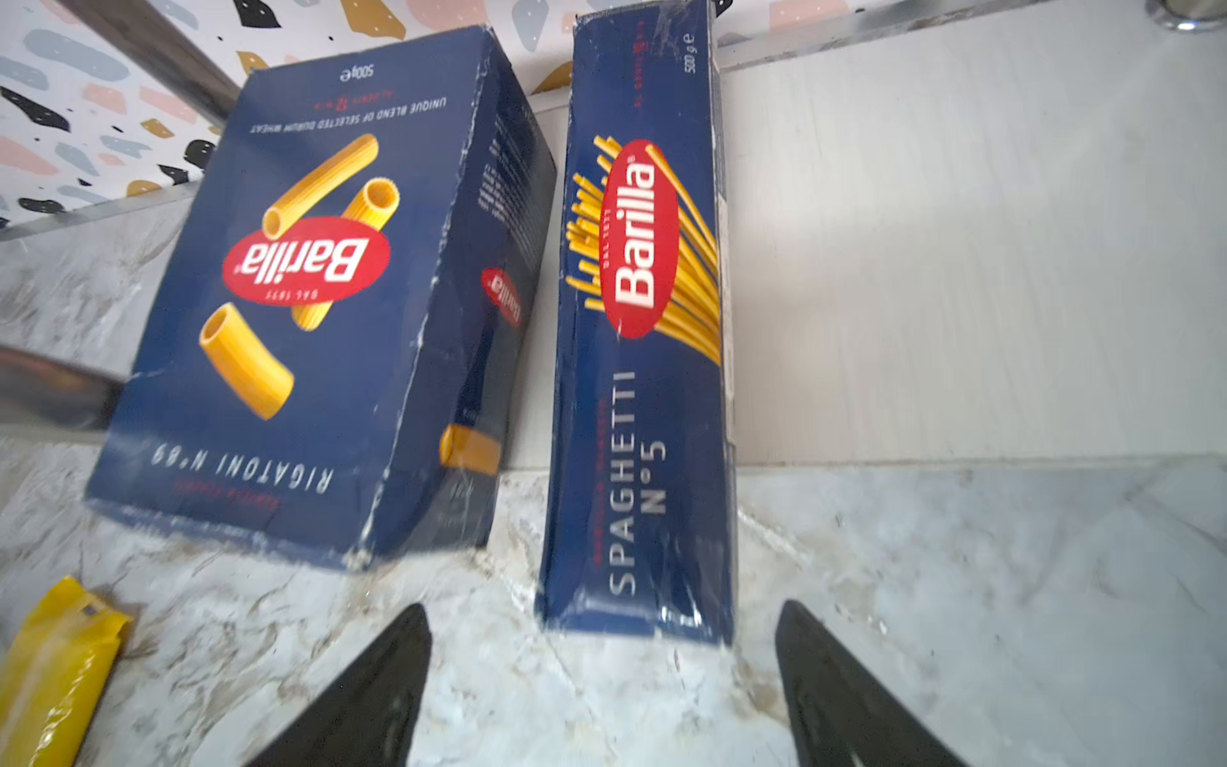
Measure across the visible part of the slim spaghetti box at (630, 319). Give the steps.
Actual size ≈ 6.5 cm
Opposite edges: (558, 317), (723, 323)
Apparent size = √((723 - 558)² + (323 - 317)²) = 165 px
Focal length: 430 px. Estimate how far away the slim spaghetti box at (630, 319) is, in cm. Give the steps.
Distance from the camera = focal length · actual size / apparent size = 430 · 6.5 / 165 = 16.9 cm
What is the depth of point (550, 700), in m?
0.228
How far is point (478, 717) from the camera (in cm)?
23.4
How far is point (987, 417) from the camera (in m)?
0.159
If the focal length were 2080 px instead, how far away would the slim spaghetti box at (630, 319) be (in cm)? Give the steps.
Distance from the camera = focal length · actual size / apparent size = 2080 · 6.5 / 165 = 81.9 cm
